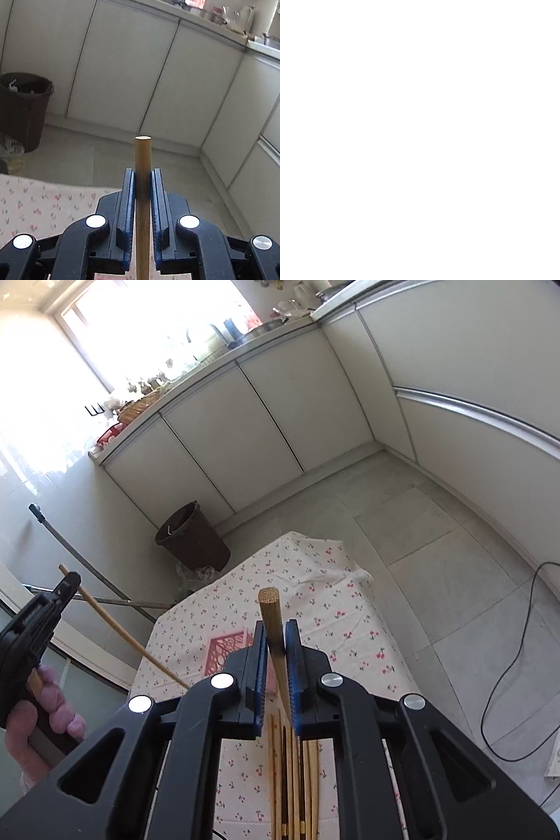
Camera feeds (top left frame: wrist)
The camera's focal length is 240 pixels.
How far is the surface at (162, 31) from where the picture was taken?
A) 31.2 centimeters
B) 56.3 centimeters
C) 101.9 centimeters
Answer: C)
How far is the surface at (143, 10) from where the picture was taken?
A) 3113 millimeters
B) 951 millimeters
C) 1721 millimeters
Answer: B)
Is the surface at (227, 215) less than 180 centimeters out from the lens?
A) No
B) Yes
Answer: B)
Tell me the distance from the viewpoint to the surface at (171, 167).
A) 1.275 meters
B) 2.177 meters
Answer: A)
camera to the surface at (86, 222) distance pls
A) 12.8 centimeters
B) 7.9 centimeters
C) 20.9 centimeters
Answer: B)
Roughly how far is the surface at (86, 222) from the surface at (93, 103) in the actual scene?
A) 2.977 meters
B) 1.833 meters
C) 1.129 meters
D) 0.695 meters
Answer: C)
